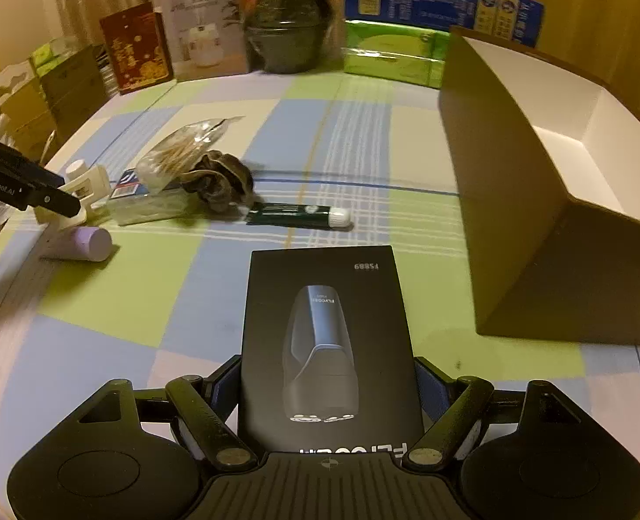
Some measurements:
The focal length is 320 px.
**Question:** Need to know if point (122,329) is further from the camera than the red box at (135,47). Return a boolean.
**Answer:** False

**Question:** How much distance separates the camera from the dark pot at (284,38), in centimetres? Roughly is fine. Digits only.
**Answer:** 39

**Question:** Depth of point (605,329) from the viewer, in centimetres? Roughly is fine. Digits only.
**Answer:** 16

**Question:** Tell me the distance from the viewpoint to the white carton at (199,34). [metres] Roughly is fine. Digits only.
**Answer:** 0.39

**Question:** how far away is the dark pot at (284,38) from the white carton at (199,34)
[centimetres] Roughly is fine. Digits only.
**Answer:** 14

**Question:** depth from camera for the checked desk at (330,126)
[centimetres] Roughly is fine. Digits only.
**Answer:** 34

